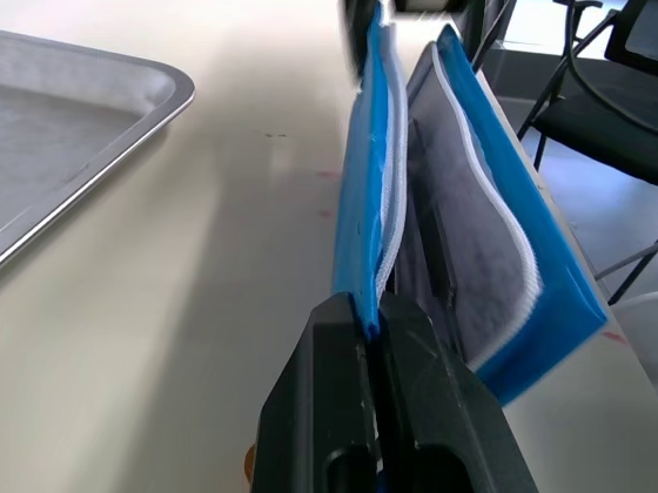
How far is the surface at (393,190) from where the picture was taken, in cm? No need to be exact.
roughly 11 centimetres
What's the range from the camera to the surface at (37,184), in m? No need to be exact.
roughly 0.22 metres
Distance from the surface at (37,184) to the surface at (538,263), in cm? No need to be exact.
roughly 23 centimetres
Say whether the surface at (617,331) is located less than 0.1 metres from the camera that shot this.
no
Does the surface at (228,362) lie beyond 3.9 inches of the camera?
yes
